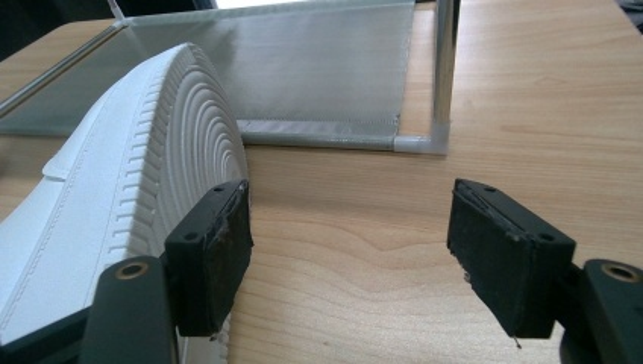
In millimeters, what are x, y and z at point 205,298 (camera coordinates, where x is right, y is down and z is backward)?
(-24, 24, -69)

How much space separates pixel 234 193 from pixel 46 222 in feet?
0.237

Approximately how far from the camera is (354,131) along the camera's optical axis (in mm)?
247

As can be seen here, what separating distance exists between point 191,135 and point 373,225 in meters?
0.112

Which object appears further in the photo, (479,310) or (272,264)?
(272,264)

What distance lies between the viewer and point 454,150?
0.225 metres

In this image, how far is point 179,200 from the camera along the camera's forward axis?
12.9 cm

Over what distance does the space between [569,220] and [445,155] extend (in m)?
0.079

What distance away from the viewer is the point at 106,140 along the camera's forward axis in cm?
12.0

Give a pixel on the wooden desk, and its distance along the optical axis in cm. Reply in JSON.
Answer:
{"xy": [531, 97], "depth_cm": 24.8}

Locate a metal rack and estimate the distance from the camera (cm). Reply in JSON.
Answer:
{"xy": [319, 75], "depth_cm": 31.5}

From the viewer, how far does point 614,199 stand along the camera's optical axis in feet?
0.596

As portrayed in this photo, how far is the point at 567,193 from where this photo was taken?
18.9 cm

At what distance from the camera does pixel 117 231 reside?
101mm

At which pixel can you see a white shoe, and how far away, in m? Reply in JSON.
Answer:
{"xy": [114, 197], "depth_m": 0.106}

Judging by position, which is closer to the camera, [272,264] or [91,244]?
[91,244]

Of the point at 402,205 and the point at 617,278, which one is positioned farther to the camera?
the point at 402,205

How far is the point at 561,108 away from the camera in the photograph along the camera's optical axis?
0.769 feet

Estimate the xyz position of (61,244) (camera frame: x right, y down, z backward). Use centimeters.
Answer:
(-8.1, 2.0, -10.2)

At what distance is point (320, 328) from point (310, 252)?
43 mm
